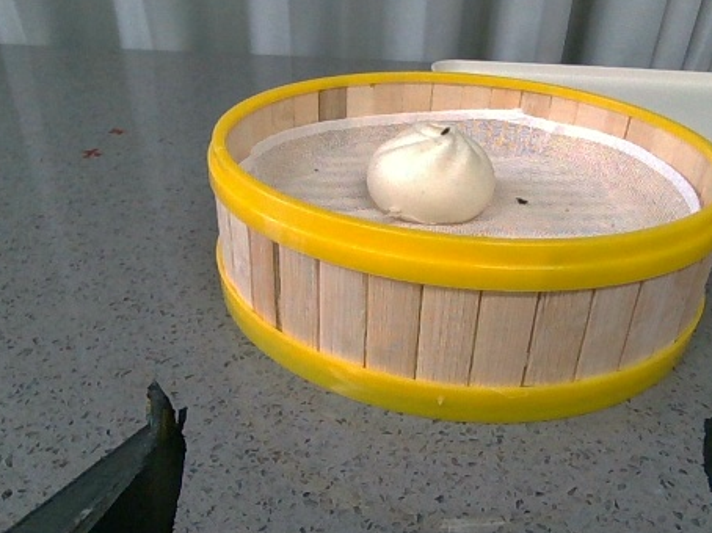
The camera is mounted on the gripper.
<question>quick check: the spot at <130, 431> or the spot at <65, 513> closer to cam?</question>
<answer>The spot at <65, 513>.</answer>
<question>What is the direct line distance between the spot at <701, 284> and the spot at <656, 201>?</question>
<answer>82 mm.</answer>
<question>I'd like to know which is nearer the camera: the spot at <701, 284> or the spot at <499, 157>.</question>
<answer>The spot at <701, 284>.</answer>
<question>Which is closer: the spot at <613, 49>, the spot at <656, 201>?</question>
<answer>The spot at <656, 201>.</answer>
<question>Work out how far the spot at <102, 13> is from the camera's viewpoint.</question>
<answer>727 mm.</answer>
